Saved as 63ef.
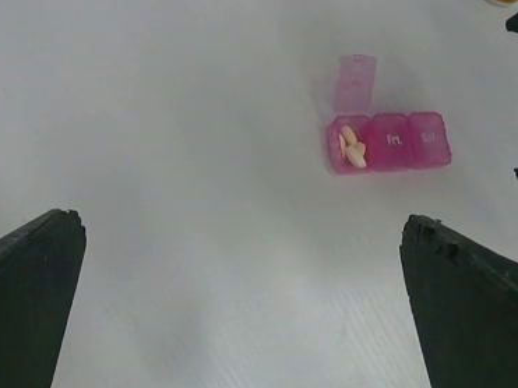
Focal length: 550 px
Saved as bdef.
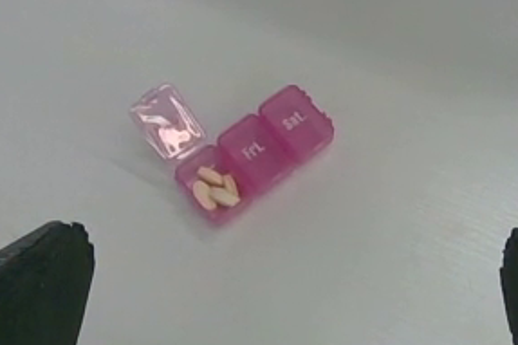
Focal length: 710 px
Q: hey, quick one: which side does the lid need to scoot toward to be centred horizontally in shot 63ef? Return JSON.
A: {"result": "left"}
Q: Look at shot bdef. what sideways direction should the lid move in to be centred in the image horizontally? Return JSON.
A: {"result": "right"}
